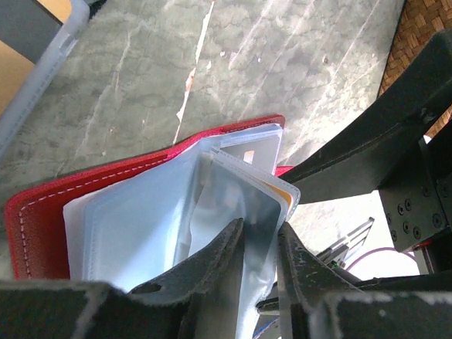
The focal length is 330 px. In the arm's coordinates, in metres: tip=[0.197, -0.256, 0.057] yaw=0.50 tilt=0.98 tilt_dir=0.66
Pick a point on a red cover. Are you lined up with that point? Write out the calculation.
Red cover: pixel (34, 208)
Where the gripper would land if it went straight down: (213, 201)
Gap right in the picture ≈ -0.060 m
Gap up in the picture ≈ 0.035 m (as if seen from straight overhead; perspective puts the point's pixel below the landing spot)
Picture right, in the arm's axes = (cos(yaw), sin(yaw)) = (cos(0.50), sin(0.50)) = (0.878, 0.479)
Picture up, in the arm's axes = (-sin(yaw), cos(yaw)) = (-0.479, 0.878)
Move = gap right * picture right + gap up * picture up = -0.060 * (0.878, 0.479) + 0.035 * (-0.479, 0.878) = (-0.069, 0.002) m
New position = tip + move = (0.197, -0.256) + (-0.069, 0.002) = (0.128, -0.254) m
Distance to move = sqrt((-0.069)^2 + 0.002^2) = 0.069 m
Lined up (within 0.02 m)? 0.069 >= 0.02, so no
